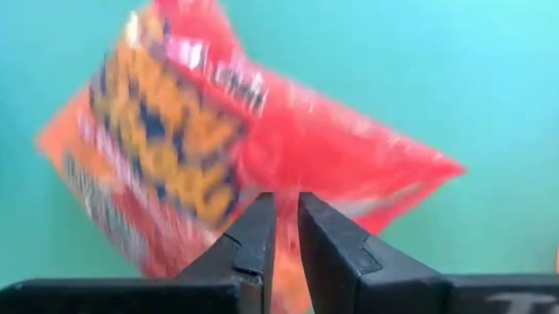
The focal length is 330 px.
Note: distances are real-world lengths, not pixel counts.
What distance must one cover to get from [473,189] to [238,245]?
131 mm

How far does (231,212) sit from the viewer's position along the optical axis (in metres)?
0.122

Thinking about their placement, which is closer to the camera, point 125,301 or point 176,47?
point 125,301

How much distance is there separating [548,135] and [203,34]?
163 millimetres

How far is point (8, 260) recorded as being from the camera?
157 mm

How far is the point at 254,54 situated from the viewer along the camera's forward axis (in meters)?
0.176

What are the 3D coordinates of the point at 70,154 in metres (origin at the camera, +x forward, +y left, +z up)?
(0.131, 0.086, 0.001)

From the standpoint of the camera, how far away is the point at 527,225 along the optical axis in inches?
5.98

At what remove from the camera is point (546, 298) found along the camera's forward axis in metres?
0.035

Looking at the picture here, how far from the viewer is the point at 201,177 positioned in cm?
12.4

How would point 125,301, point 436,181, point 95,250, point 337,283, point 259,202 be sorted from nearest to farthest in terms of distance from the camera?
point 125,301 → point 337,283 → point 259,202 → point 436,181 → point 95,250

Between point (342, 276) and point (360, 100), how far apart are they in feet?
0.384

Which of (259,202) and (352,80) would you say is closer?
(259,202)

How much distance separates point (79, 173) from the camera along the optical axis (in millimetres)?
131

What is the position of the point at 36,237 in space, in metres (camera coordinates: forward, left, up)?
(0.159, 0.122, -0.041)

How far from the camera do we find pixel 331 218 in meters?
0.085

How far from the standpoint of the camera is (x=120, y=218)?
12.9 cm

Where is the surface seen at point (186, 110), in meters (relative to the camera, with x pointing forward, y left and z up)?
(0.124, 0.035, 0.017)

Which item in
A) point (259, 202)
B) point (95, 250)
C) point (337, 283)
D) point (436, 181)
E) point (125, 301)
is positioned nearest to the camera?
point (125, 301)

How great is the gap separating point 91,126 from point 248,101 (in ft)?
0.213

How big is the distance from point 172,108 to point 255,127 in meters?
0.033

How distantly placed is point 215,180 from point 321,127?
0.044 meters

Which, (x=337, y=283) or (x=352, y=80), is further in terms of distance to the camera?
(x=352, y=80)
